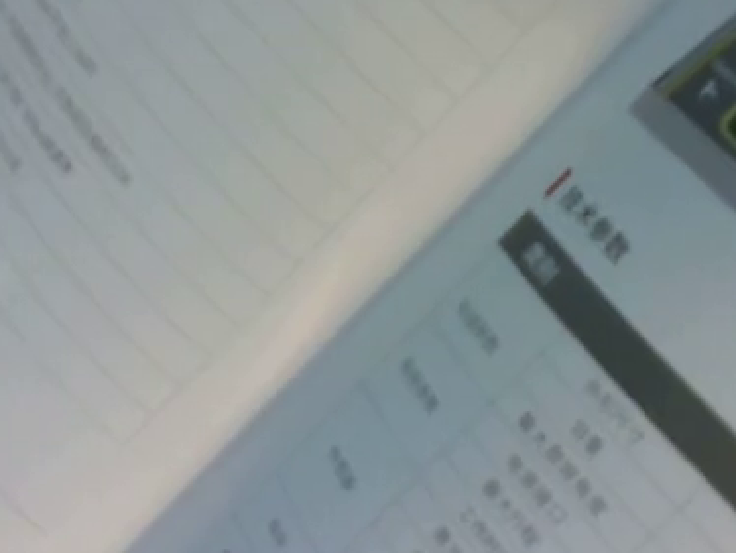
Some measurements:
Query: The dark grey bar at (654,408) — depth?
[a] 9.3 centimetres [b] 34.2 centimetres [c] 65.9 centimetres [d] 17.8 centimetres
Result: [d] 17.8 centimetres
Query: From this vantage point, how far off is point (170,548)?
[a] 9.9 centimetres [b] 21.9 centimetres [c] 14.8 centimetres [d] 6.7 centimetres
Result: [b] 21.9 centimetres
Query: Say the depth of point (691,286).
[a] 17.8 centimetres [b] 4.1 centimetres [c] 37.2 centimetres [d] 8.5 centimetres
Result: [a] 17.8 centimetres
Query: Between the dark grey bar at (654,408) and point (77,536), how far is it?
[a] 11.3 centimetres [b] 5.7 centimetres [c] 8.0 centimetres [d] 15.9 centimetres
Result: [a] 11.3 centimetres
